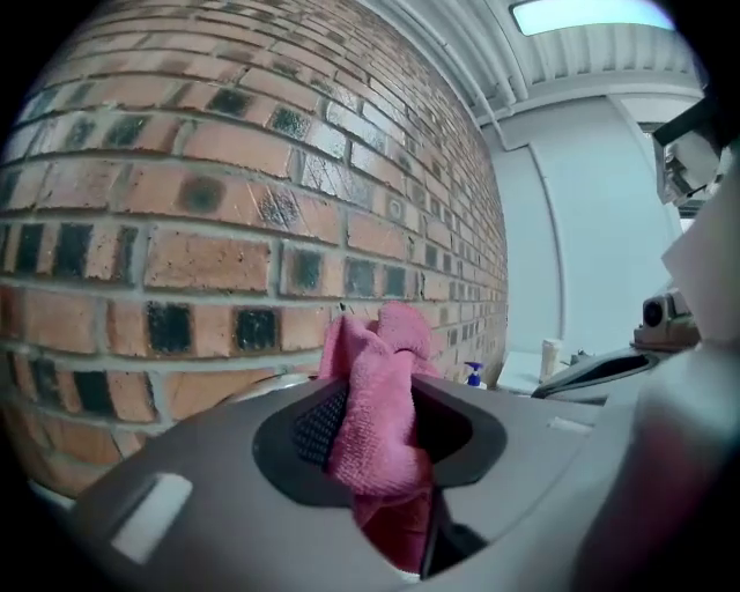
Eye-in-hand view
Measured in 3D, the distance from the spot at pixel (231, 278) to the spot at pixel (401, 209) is 10.4 inches.
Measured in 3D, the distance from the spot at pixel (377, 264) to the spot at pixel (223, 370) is 8.5 inches.
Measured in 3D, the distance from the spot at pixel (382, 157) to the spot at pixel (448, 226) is 9.3 inches.
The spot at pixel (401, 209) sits 11.0 inches from the camera.
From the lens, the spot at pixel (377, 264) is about 9.6 inches away.
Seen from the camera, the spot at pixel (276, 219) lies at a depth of 6.1 inches.
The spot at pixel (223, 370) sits 4.8 inches from the camera.
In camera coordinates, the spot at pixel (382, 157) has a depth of 9.7 inches.
